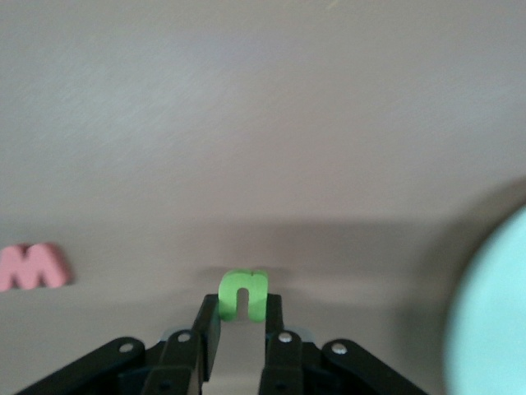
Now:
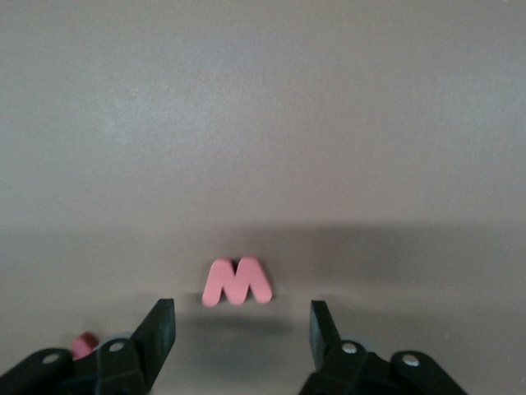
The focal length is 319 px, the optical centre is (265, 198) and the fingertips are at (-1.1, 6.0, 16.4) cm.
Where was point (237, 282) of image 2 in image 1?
[26, 268]
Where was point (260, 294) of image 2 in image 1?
[51, 280]
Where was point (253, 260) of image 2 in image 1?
[44, 247]
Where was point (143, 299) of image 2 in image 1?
out of view
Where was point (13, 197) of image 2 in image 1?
out of view
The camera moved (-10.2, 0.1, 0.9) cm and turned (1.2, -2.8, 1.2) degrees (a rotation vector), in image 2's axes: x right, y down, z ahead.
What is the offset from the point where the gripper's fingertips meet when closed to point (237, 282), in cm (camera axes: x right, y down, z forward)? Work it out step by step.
Same point in image 1: (26, 268)
Lens distortion: small
Without the rotation = (26, 268) rotated by (-1.2, 2.8, -1.2) degrees = (50, 277)
Disparity in x = 50 − 237 = -187 px
Pixels from centre = 50 − 265 = -215 px
Depth = (focal length × move right − pixels from centre × move ahead) ÷ disparity = (319 × (-10.2) − (-215) × 0.9) ÷ (-187) = (-3253.8 − (-193.5)) ÷ (-187) = -3060.3 ÷ (-187) = 16.4 cm
Right of the camera = (x − centre x) × depth ÷ focal length = (237 − 265) × 16.4 ÷ 319 = -1.4 cm
Down from the camera = (y − centre y) × depth ÷ focal length = (282 − 198) × 16.4 ÷ 319 = 4.3 cm
Offset = (right, down, depth) − fingertips = (-1.4, 4.3, 16.4) − (-1.1, 6.0, 16.4) = (-0.3, -1.7, 0.0) cm
Would the fingertips close on that exact spot? maybe
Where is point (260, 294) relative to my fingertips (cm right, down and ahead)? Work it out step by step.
Same point in image 1: (51, 280)
Lens distortion: small
Without the rotation = (51, 280) rotated by (-1.2, 2.8, -1.2) degrees = (74, 289)
Disparity in x = 74 − 260 = -186 px
Pixels from centre = 74 − 265 = -191 px
Depth = (focal length × move right − pixels from centre × move ahead) ÷ disparity = (319 × (-10.2) − (-191) × 0.9) ÷ (-186) = (-3253.8 − (-171.9)) ÷ (-186) = -3081.9 ÷ (-186) = 16.6 cm
Right of the camera = (x − centre x) × depth ÷ focal length = (260 − 265) × 16.6 ÷ 319 = -0.3 cm
Down from the camera = (y − centre y) × depth ÷ focal length = (294 − 198) × 16.6 ÷ 319 = 5.0 cm
Offset = (right, down, depth) − fingertips = (-0.3, 5.0, 16.6) − (-1.1, 6.0, 16.4) = (0.8, -1.0, 0.2) cm
Would the fingertips close on that exact spot? yes
